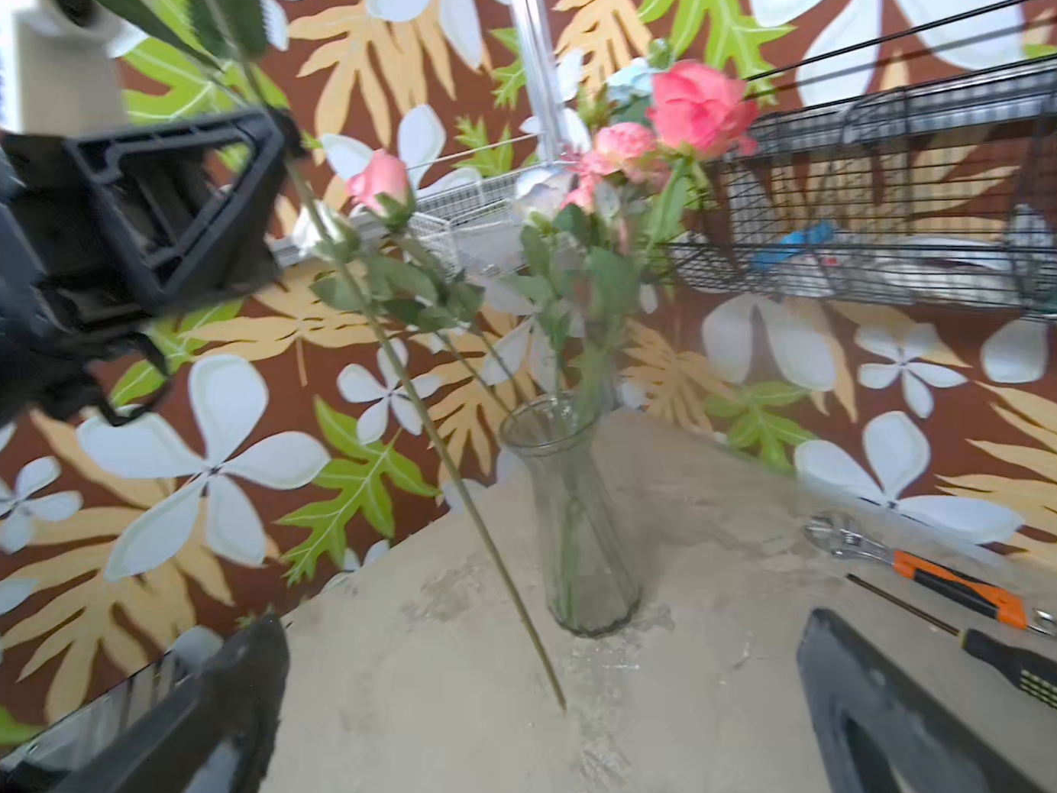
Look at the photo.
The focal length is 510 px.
Measured from the camera, the pink flower at pixel [703, 118] is 13 inches away.
The width of the pink flower at pixel [703, 118] is 3 inches.
